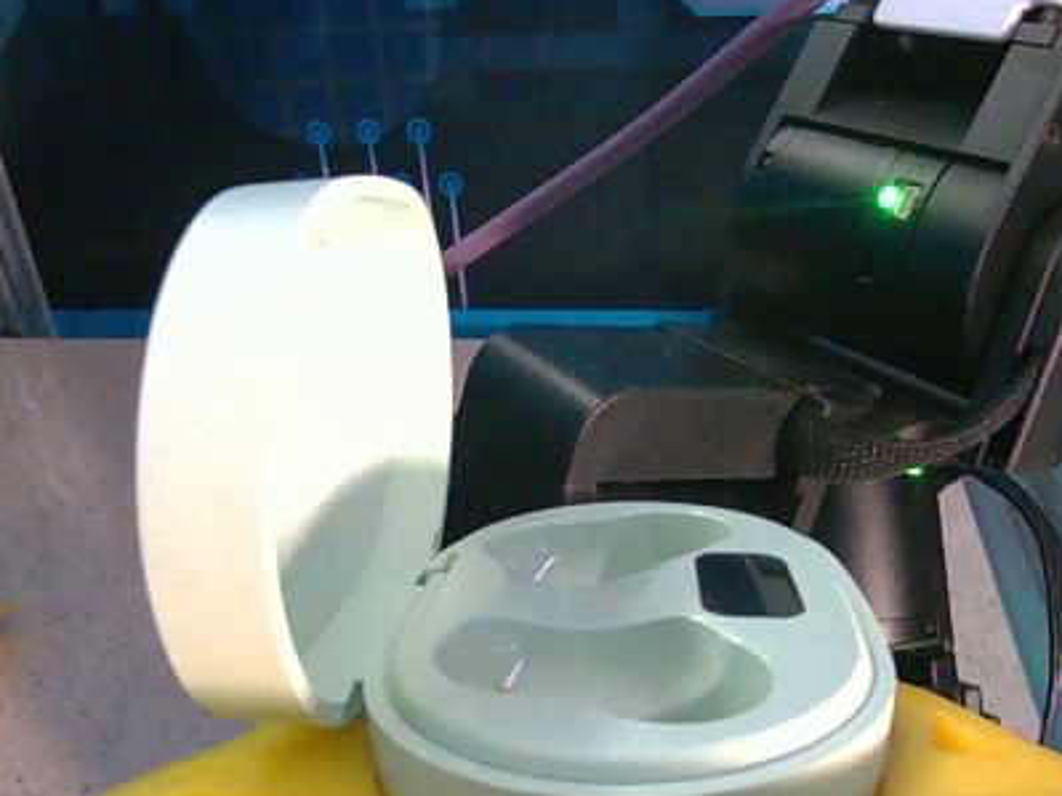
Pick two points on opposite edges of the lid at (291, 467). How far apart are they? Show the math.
Physical size ≈ 3.9 cm
Opposite edges: (275, 716), (311, 183)
Size in pixels = √((311 - 275)² + (716 - 183)²) = 534 px
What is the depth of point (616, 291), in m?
0.76
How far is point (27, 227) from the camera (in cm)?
79.2
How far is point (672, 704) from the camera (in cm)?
7.7
